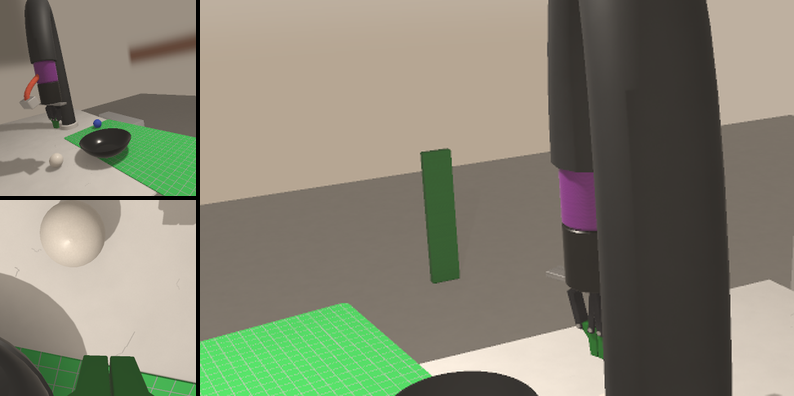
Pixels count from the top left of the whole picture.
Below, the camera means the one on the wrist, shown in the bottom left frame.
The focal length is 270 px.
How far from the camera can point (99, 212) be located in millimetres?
180

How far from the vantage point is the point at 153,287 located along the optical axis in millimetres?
201

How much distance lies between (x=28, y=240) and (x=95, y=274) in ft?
0.174

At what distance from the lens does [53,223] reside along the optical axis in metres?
0.147

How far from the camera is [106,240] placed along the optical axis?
0.187m

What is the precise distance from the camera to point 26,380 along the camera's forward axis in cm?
21.3

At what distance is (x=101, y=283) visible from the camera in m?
0.198

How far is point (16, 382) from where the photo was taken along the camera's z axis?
22.1 cm

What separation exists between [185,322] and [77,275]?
0.091m

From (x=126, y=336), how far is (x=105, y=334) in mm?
17

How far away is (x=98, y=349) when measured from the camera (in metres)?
0.219

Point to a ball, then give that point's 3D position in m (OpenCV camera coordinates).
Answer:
(72, 233), at (-0.014, -0.035, 0.145)

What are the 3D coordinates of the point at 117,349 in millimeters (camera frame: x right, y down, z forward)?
(16, 42, 220)

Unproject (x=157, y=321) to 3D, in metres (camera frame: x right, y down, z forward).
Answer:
(0.046, 0.018, 0.212)
